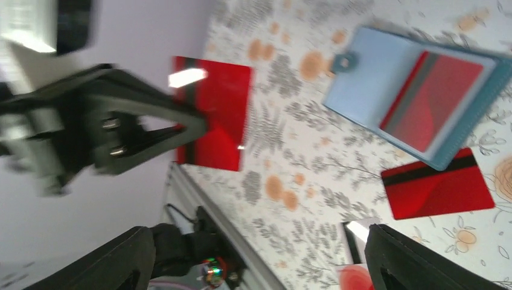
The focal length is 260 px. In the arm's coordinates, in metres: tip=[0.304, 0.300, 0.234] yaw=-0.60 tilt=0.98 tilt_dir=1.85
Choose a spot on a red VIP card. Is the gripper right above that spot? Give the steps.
Red VIP card: pixel (427, 191)
Where the gripper would land: (450, 200)
Error right in the picture ≈ -0.018 m
Error up in the picture ≈ 0.007 m
Picture right, in the arm's axes = (cos(yaw), sin(yaw)) = (cos(-0.60), sin(-0.60)) = (0.825, -0.565)
Picture up, in the arm's axes = (-sin(yaw), cos(yaw)) = (0.565, 0.825)
Move = error right × picture right + error up × picture up = -0.018 × (0.825, -0.565) + 0.007 × (0.565, 0.825) = (-0.011, 0.016) m
Target = tip + move = (0.304, 0.300) + (-0.011, 0.016) = (0.293, 0.316) m
Distance to move = √((-0.011)² + 0.016²) = 0.019 m
Lined up (within 0.02 m)? 0.019 < 0.02, so yes
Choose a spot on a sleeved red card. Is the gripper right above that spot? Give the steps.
Sleeved red card: pixel (443, 77)
Where the gripper would land: (450, 200)
Error right in the picture ≈ 0.007 m, after correcting for the viewing angle (in raw pixels, the point is left of the landing spot)
Error up in the picture ≈ 0.112 m
Picture right, in the arm's axes = (cos(yaw), sin(yaw)) = (cos(-0.60), sin(-0.60)) = (0.825, -0.565)
Picture up, in the arm's axes = (-sin(yaw), cos(yaw)) = (0.565, 0.825)
Move = error right × picture right + error up × picture up = 0.007 × (0.825, -0.565) + 0.112 × (0.565, 0.825) = (0.069, 0.088) m
Target = tip + move = (0.304, 0.300) + (0.069, 0.088) = (0.373, 0.388) m
Distance to move = √(0.069² + 0.088²) = 0.112 m
Lined up (within 0.02 m)? 0.112 ≥ 0.02, so no
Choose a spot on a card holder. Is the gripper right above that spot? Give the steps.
Card holder: pixel (415, 89)
Where the gripper would land: (450, 200)
Error right in the picture ≈ -0.017 m
Error up in the picture ≈ 0.107 m
Picture right, in the arm's axes = (cos(yaw), sin(yaw)) = (cos(-0.60), sin(-0.60)) = (0.825, -0.565)
Picture up, in the arm's axes = (-sin(yaw), cos(yaw)) = (0.565, 0.825)
Move = error right × picture right + error up × picture up = -0.017 × (0.825, -0.565) + 0.107 × (0.565, 0.825) = (0.046, 0.098) m
Target = tip + move = (0.304, 0.300) + (0.046, 0.098) = (0.350, 0.398) m
Distance to move = √(0.046² + 0.098²) = 0.108 m
Lined up (within 0.02 m)? 0.108 ≥ 0.02, so no
